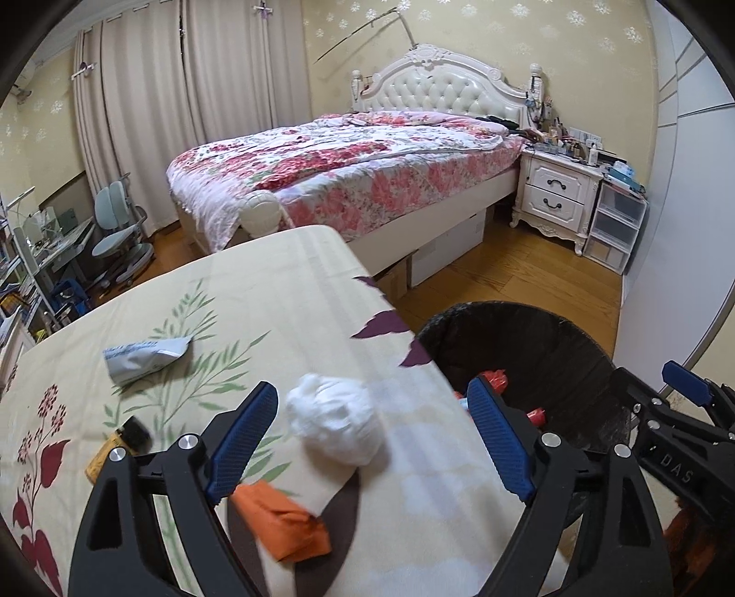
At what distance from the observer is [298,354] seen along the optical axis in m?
0.207

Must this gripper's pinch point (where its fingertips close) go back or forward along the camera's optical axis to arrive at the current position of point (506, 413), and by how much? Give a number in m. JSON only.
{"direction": "back", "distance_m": 0.047}

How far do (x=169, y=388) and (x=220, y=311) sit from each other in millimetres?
95

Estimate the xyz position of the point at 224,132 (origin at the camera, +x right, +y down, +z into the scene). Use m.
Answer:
(-1.427, -1.740, 2.112)

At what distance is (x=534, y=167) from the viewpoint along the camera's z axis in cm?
133.1

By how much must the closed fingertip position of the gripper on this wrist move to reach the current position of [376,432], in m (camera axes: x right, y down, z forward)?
(0.004, 0.031, 0.009)

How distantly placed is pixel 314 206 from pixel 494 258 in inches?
43.95

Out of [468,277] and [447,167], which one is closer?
[447,167]

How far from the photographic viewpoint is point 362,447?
0.132 m

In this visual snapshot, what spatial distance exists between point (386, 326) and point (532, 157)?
1.710 meters

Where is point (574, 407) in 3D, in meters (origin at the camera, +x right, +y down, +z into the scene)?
(0.255, 0.122, 0.266)

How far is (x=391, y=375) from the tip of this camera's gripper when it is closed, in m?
0.064

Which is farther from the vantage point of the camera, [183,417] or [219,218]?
[219,218]

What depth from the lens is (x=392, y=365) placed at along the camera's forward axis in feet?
0.651

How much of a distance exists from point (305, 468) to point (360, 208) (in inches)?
28.01

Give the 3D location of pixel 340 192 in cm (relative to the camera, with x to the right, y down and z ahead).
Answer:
(-7.4, -29.4, 67.1)

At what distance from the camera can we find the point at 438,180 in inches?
36.93

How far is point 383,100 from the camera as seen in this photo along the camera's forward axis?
2.143 meters

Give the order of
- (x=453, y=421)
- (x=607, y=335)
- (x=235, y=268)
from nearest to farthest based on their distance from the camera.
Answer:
1. (x=453, y=421)
2. (x=235, y=268)
3. (x=607, y=335)

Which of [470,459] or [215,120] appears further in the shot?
[215,120]

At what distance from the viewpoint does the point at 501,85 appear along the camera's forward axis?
4.574 feet

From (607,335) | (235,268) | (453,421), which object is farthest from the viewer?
(607,335)

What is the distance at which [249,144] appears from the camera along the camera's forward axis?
1532mm

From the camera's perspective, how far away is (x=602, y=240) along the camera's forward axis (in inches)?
49.20

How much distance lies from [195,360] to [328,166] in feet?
2.067

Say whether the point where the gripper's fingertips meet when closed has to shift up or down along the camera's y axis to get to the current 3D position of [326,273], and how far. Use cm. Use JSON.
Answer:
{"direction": "up", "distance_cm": 7.1}

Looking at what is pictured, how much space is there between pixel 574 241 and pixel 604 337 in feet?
2.481
